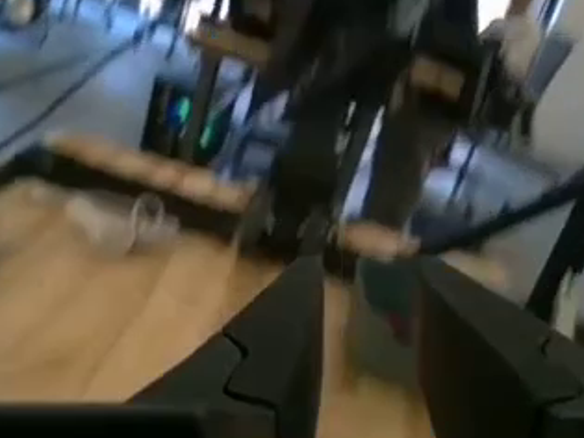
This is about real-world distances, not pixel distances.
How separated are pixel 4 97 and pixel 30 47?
107.6 cm

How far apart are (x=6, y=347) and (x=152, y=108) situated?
2.397 meters

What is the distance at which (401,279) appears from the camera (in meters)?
0.726

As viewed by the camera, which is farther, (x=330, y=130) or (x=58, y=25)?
(x=58, y=25)

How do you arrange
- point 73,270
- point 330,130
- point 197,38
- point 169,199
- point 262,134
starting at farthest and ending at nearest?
point 262,134 → point 197,38 → point 169,199 → point 330,130 → point 73,270

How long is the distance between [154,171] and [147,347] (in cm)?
38.4

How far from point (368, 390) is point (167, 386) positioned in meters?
0.600

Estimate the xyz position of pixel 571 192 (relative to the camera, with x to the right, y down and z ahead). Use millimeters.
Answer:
(343, -33, 719)

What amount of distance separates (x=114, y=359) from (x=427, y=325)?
1.742 ft

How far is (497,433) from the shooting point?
2.71 inches

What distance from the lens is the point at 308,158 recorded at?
764 millimetres

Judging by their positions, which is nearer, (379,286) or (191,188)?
(379,286)

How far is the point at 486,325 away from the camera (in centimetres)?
7.6

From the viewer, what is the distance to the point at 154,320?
64.4 centimetres

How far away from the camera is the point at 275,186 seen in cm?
79.6

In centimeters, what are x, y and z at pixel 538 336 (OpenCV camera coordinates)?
(3.0, 1.4, 7.3)

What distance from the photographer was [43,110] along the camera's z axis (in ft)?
11.024

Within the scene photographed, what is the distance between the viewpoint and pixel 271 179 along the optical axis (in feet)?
2.599

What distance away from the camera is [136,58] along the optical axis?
4.659 metres

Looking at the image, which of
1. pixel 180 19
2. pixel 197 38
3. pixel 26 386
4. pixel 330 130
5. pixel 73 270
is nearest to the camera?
pixel 26 386

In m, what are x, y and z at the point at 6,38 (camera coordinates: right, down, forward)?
(-2.034, -1.292, 4.269)

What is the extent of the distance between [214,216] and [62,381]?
359 mm

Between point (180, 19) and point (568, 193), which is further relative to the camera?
point (180, 19)
